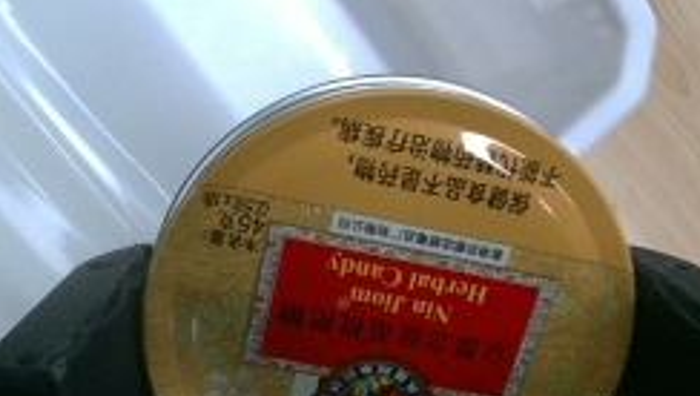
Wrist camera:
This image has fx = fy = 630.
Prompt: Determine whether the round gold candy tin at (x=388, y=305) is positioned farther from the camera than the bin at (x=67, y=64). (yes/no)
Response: No.

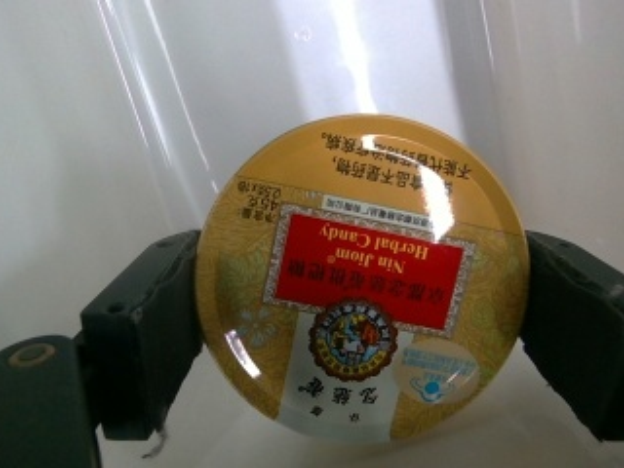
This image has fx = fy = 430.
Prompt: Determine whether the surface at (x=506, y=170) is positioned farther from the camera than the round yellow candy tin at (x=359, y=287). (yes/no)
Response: Yes.

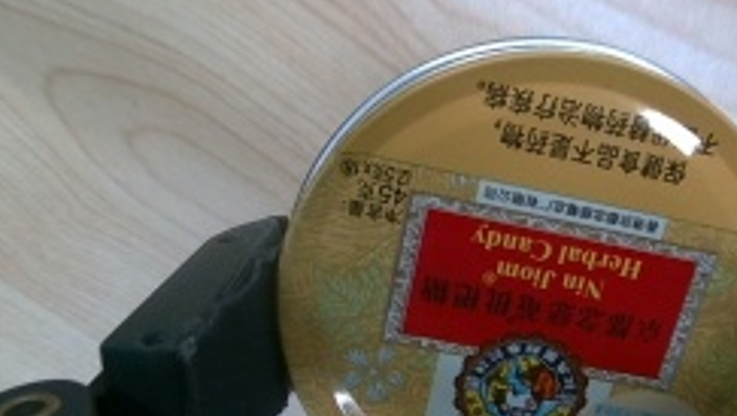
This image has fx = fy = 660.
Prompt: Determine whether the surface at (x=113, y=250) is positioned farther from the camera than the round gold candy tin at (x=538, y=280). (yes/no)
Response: Yes.

